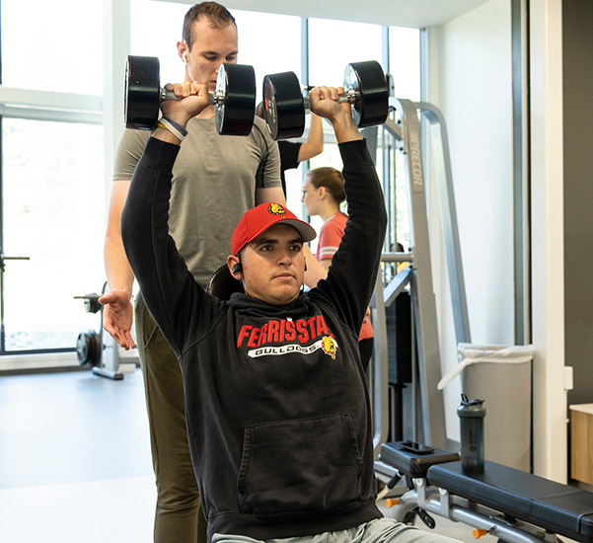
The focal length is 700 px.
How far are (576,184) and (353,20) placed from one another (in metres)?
1.55

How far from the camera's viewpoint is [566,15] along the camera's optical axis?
10.8 ft

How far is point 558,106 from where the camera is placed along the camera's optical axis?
3.25 meters

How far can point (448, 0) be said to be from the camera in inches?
145

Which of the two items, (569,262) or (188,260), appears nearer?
(188,260)

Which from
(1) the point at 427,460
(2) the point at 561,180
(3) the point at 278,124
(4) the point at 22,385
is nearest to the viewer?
(3) the point at 278,124

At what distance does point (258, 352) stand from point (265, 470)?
23 centimetres

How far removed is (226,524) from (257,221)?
0.61 meters

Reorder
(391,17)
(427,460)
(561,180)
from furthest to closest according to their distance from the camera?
(391,17)
(561,180)
(427,460)

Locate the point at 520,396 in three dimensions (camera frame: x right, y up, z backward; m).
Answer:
(1.02, -0.57, -3.20)

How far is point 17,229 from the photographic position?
22.6ft

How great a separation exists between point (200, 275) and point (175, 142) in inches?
15.4

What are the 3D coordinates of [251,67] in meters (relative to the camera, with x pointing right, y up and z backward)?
(-0.09, 0.41, -1.42)

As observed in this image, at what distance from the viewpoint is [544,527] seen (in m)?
2.06

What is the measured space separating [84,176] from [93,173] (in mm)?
100

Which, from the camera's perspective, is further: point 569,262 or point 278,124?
point 569,262

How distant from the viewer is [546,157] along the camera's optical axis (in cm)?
322

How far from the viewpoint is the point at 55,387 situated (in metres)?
6.01

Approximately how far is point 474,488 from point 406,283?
1.27 meters

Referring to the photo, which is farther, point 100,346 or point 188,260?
point 100,346

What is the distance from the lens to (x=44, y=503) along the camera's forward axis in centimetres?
310

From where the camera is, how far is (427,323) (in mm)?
3283

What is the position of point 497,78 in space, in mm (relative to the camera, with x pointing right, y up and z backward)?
(1024, 981, -3572)
